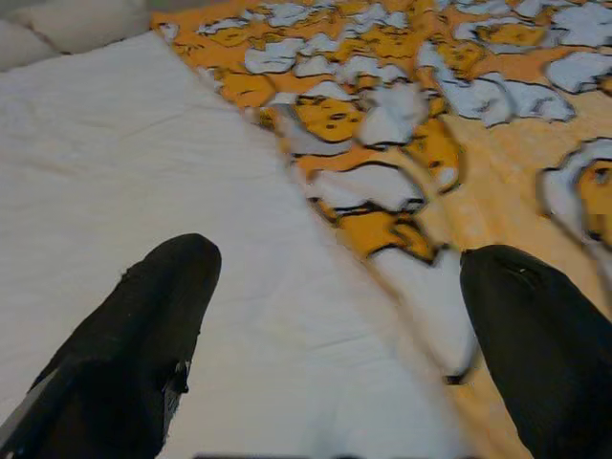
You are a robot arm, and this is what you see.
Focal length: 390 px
distance from camera to the surface at (405, 421): 0.275 m.
proximity winner the surface at (97, 130) vs the surface at (352, 195): The surface at (352, 195).
the surface at (113, 153) depth (from camera): 0.570 m.
the surface at (97, 130)–the surface at (113, 153) distance: 0.099 m.
closer to viewer the surface at (453, 406) vs the surface at (418, 202): The surface at (453, 406).
the surface at (367, 20) distance from viewpoint: 0.876 m.
